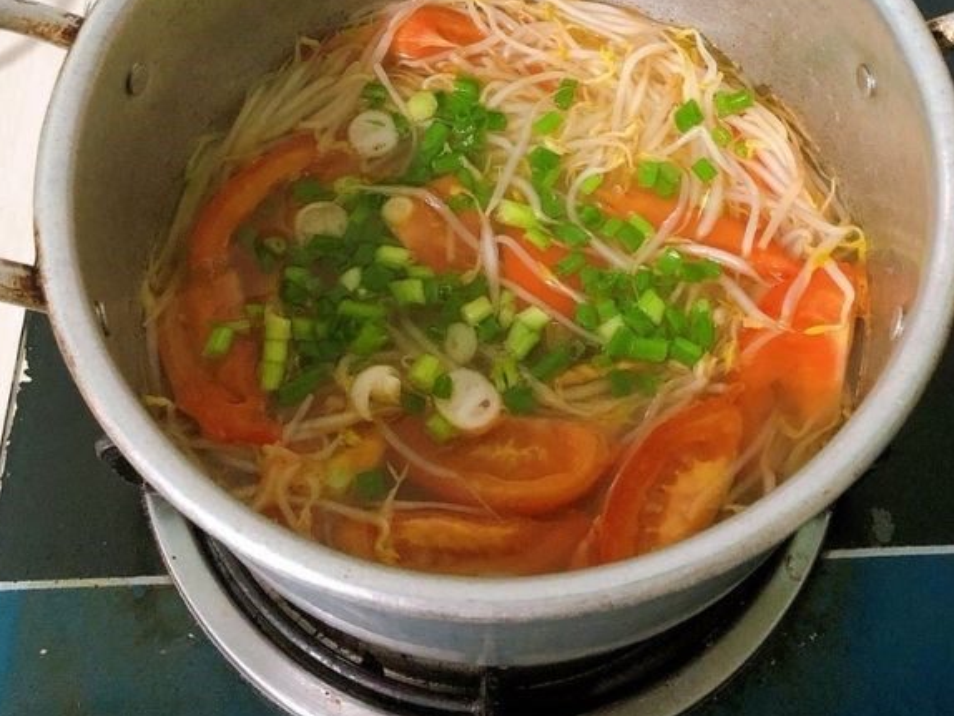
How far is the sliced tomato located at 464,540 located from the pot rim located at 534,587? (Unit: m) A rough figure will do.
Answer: Approximately 0.09 metres.
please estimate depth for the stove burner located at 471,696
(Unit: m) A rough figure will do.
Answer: Looks like 0.51 metres.
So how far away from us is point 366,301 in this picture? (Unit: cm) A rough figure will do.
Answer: 56 centimetres or so.
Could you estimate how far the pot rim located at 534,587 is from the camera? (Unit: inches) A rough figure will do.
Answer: Somewhere near 16 inches.
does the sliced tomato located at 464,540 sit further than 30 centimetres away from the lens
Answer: Yes
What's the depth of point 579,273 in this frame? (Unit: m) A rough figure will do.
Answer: It's roughly 0.57 metres from the lens.
